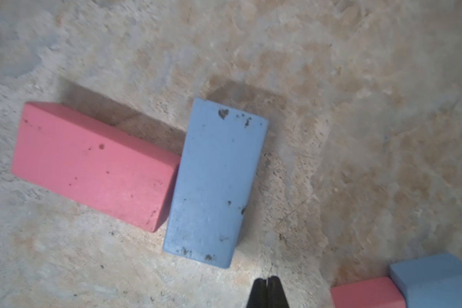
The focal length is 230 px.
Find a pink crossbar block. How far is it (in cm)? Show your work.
Position in the image: (76, 156)
Opposite edges: (18, 131), (171, 196)
Size in pixels = √((171 − 18)² + (196 − 131)²) = 166 px
True size ≈ 6.2 cm
Distance from the camera = focal length × true size ÷ size in pixels = 230 × 6.2 ÷ 166 = 8.6 cm
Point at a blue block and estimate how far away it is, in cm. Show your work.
Position in the image: (224, 140)
Opposite edges: (192, 258), (232, 108)
Size in pixels = √((232 − 192)² + (258 − 108)²) = 155 px
True size ≈ 5.9 cm
Distance from the camera = focal length × true size ÷ size in pixels = 230 × 5.9 ÷ 155 = 8.8 cm
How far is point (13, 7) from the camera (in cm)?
9.5
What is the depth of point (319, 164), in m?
0.103
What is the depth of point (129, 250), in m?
0.113
